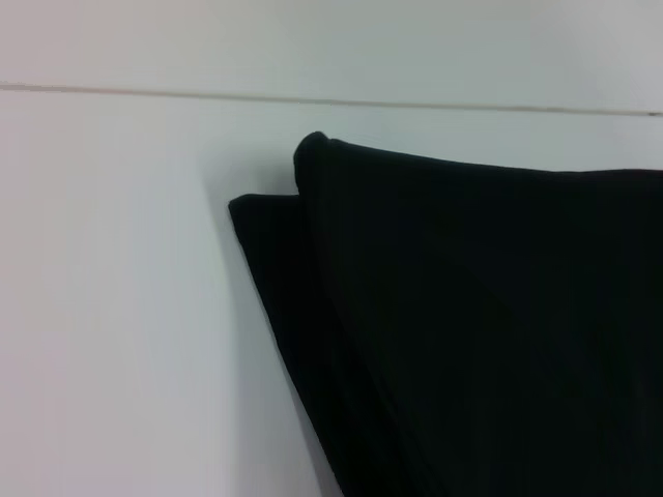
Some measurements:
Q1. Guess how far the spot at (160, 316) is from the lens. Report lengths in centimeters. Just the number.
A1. 23.8

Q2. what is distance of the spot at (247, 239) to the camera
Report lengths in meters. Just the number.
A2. 0.270

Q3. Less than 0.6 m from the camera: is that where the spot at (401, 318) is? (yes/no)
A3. yes

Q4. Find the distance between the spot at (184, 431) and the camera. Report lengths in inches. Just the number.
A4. 8.5

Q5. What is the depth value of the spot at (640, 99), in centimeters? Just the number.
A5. 48.9

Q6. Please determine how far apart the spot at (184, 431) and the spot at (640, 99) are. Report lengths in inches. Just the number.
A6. 17.2

